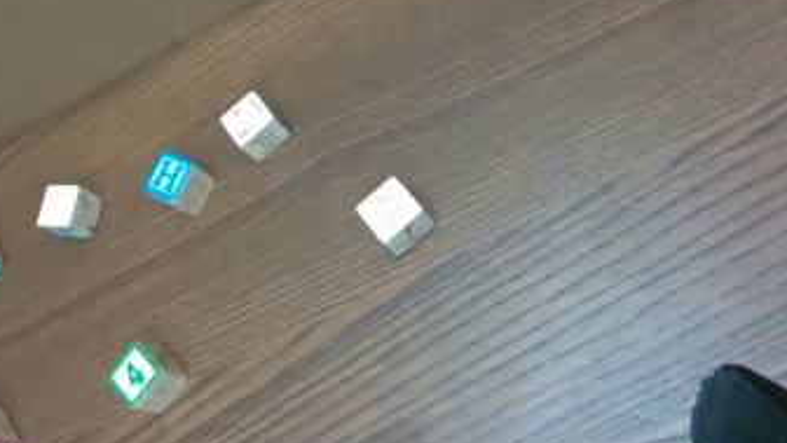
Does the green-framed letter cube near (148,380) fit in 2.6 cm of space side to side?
No

